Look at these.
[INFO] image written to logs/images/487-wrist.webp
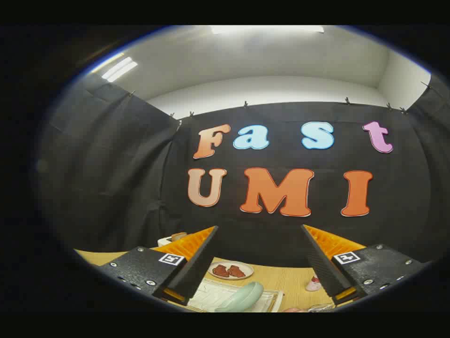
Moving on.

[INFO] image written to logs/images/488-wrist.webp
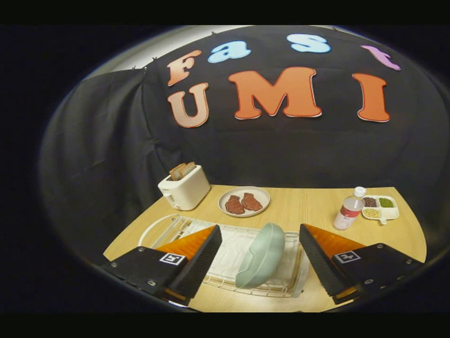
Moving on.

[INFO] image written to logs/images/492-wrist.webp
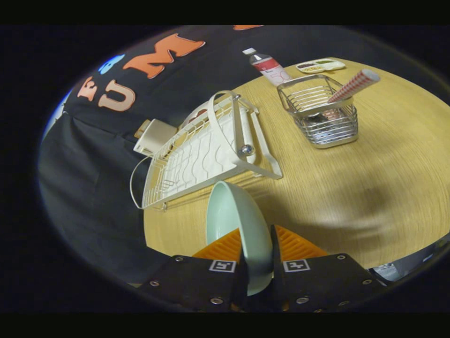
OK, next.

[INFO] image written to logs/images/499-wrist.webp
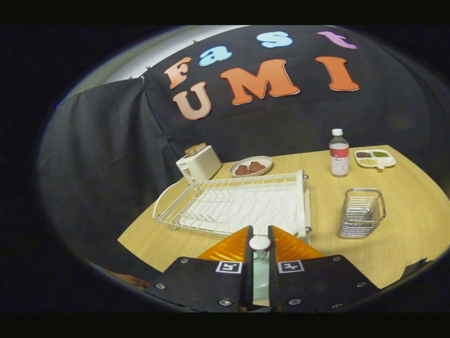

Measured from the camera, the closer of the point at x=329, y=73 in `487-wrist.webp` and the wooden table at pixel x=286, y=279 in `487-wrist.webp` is the wooden table at pixel x=286, y=279 in `487-wrist.webp`.
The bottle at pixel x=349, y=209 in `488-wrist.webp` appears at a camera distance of 265 millimeters.
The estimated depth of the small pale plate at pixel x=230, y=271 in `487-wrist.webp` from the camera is 548 millimeters.
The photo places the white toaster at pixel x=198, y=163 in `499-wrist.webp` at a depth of 651 millimeters.
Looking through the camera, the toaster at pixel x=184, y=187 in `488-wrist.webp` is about 541 millimeters away.
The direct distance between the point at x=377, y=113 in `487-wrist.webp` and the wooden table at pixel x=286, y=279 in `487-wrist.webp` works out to 1121 millimeters.
